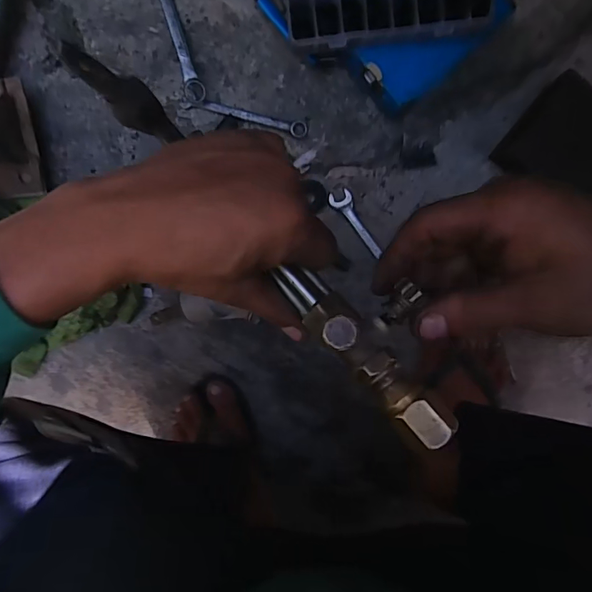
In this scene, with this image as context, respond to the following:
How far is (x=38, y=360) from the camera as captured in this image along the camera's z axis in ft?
1.950

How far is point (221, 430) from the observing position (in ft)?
1.799

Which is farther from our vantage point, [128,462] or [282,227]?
[128,462]

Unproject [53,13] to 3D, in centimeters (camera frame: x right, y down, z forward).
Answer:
(-30.3, -35.2, 54.8)

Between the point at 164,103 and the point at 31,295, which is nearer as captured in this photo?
the point at 31,295

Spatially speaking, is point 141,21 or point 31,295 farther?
point 141,21

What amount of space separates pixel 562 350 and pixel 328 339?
0.500m

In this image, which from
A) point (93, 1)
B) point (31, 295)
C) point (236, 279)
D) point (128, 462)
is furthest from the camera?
point (93, 1)

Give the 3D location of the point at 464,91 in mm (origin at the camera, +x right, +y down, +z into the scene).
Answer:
(199, -245, 553)

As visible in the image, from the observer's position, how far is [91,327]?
57.5cm

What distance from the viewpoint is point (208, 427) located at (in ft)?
1.873

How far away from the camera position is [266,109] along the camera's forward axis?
55.7 cm

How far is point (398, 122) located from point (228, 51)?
0.721 feet

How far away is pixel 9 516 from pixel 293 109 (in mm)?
489

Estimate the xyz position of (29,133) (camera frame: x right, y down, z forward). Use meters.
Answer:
(-0.319, -0.194, 0.524)

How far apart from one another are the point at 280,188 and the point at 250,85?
0.393m

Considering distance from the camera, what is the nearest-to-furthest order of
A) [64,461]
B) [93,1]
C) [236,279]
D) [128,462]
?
[236,279] → [64,461] → [128,462] → [93,1]

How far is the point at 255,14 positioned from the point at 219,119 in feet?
0.402

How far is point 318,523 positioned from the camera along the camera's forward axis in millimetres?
577

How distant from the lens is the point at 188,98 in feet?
1.812

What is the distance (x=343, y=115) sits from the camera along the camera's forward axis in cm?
54.1

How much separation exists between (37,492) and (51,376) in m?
0.412

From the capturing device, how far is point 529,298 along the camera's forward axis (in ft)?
0.700
